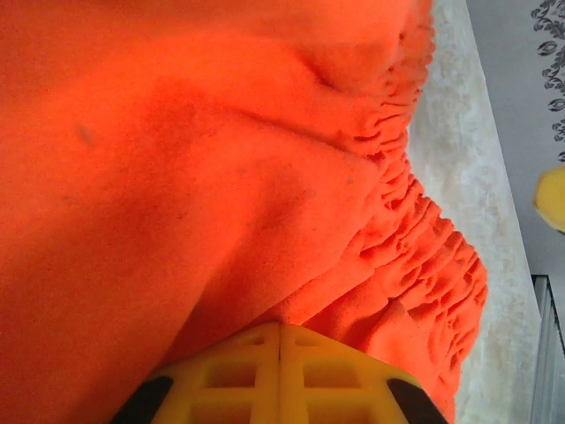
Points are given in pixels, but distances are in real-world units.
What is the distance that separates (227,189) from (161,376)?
3.8cm

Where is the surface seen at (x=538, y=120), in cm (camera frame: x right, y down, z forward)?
(28.9, -10.4, 37.9)

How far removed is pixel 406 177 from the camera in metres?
0.110

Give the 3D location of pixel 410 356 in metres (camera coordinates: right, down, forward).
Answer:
(0.038, 0.041, 0.099)

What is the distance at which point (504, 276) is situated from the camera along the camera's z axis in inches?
12.15

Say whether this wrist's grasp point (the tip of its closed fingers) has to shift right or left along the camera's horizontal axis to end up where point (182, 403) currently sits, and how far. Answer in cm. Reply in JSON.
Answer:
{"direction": "left", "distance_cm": 1.6}

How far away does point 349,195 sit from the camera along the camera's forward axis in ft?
0.290

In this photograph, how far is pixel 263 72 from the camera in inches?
3.06

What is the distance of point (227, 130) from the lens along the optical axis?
73mm

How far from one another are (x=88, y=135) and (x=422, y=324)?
100 mm

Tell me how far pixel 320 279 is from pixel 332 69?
0.174 ft

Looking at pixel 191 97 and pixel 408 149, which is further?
pixel 408 149

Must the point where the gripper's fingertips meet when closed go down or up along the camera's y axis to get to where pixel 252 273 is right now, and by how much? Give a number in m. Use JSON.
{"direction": "up", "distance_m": 0.021}

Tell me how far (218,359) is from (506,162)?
0.456 meters

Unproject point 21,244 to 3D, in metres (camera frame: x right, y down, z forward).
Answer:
(-0.038, 0.004, 0.051)

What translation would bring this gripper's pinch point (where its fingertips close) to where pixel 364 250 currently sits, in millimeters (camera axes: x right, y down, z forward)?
(24, -24, 7)

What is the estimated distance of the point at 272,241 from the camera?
78 millimetres

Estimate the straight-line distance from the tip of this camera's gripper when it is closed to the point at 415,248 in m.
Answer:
0.052

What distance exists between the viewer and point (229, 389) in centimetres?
6.0

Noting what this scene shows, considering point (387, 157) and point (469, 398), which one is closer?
point (387, 157)

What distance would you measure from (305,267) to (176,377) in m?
0.036

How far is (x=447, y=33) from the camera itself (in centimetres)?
26.1

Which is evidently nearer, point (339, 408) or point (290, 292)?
point (339, 408)

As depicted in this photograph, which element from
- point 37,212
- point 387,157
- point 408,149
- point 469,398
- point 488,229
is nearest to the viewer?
point 37,212

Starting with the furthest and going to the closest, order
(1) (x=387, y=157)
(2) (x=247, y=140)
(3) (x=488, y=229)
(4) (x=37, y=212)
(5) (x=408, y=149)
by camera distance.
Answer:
(3) (x=488, y=229) > (5) (x=408, y=149) > (1) (x=387, y=157) > (2) (x=247, y=140) > (4) (x=37, y=212)

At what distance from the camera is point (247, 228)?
7.6cm

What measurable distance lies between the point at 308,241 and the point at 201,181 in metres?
0.029
